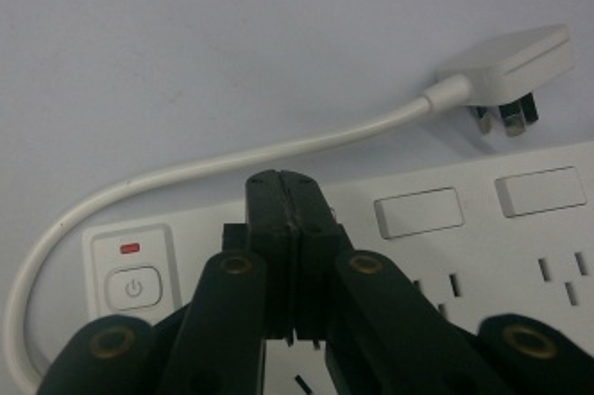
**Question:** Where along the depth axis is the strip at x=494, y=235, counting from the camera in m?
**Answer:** 0.134

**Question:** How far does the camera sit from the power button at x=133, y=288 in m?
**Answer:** 0.133

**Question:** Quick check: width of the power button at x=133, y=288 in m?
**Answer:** 0.019

